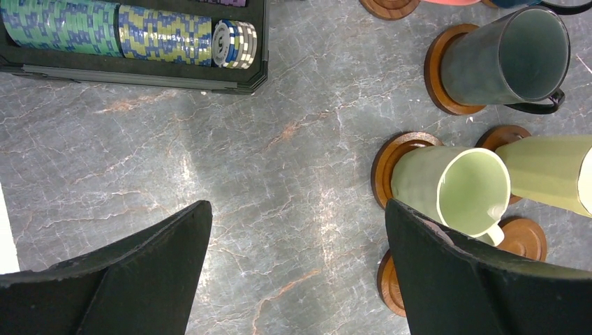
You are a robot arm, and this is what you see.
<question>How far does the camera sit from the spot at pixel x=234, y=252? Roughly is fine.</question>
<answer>13 inches</answer>
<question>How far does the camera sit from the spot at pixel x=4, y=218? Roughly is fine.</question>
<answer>11 inches</answer>
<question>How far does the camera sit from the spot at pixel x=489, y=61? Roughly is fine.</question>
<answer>11 inches</answer>
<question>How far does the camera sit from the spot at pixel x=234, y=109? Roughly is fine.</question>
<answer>12 inches</answer>
